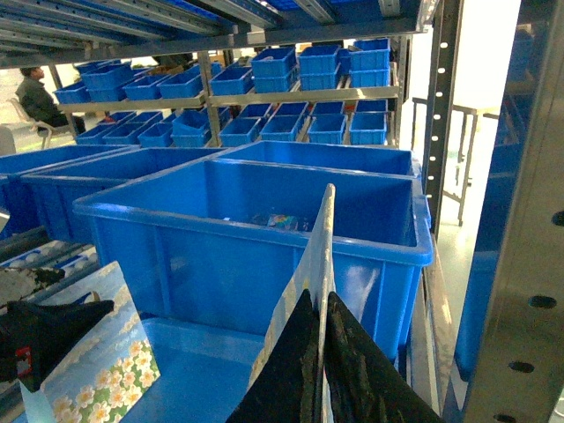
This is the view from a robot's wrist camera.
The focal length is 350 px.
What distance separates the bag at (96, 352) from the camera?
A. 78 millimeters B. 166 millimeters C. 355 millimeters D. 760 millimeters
C. 355 millimeters
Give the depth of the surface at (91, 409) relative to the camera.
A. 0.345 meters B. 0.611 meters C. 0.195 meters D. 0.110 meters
A. 0.345 meters
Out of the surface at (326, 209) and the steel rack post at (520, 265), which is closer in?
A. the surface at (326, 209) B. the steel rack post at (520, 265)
A. the surface at (326, 209)
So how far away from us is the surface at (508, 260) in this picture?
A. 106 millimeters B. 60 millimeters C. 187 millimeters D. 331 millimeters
C. 187 millimeters
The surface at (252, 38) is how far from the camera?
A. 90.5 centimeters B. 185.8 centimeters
A. 90.5 centimeters
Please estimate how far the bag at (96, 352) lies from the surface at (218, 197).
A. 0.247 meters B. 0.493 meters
B. 0.493 meters
